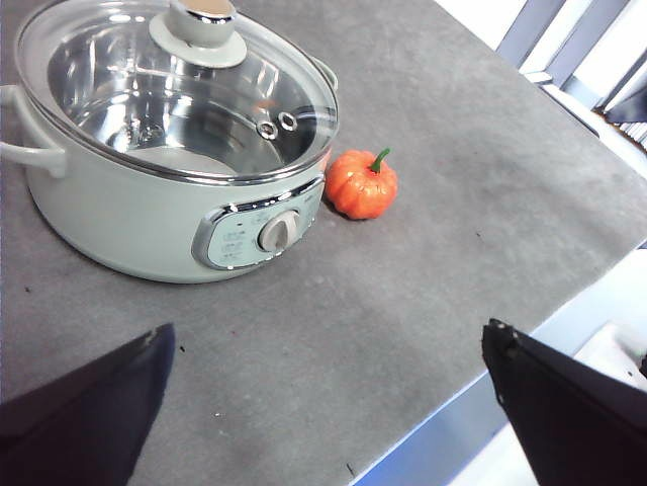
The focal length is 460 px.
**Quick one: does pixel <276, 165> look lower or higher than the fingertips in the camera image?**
Pixel <276, 165> is higher in the camera image.

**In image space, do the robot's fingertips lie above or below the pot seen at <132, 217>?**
In the photo, the robot's fingertips are below the pot seen at <132, 217>.

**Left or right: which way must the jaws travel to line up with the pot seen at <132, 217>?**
Going by the photo, left.

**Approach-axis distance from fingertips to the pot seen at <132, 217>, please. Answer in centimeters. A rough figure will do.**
19 centimeters ahead.

